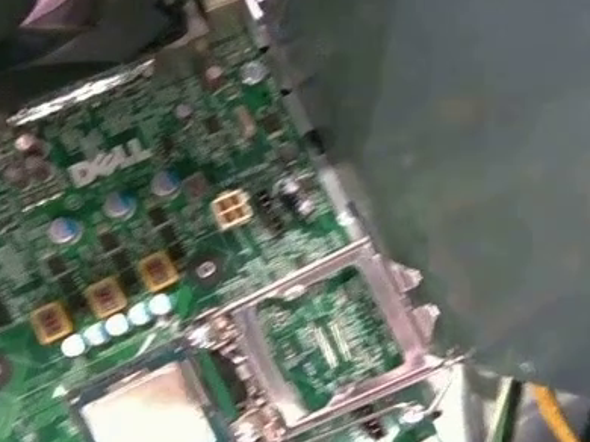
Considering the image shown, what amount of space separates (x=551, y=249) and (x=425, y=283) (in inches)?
2.89

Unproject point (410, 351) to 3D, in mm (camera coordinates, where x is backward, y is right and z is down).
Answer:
(-188, 37, 41)

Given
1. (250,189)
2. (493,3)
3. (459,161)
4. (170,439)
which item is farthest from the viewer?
(250,189)

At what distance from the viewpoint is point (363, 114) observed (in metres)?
0.177

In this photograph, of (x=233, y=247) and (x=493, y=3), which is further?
(x=233, y=247)

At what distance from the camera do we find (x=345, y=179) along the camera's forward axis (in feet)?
0.712

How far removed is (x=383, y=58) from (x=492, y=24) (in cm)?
4.6

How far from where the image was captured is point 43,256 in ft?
0.639

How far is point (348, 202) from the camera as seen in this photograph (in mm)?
223

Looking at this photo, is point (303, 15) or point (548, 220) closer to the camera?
point (548, 220)

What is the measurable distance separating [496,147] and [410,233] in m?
0.065

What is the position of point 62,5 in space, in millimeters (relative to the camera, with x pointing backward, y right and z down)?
(-143, -55, -51)

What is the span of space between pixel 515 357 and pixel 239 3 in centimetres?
13.5

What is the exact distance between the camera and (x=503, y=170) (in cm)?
12.2

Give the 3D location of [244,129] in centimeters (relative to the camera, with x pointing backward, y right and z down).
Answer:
(-21.1, -1.8, -3.2)

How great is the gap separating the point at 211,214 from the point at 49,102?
0.066 meters

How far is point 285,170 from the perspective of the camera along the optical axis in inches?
8.38

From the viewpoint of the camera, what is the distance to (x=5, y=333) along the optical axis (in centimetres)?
19.0

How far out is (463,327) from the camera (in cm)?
17.5

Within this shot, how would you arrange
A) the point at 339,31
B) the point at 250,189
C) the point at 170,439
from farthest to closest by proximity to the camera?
the point at 250,189
the point at 170,439
the point at 339,31

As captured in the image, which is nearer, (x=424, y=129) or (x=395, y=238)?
(x=424, y=129)

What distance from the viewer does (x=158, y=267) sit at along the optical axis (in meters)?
0.195

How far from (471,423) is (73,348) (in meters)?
0.145
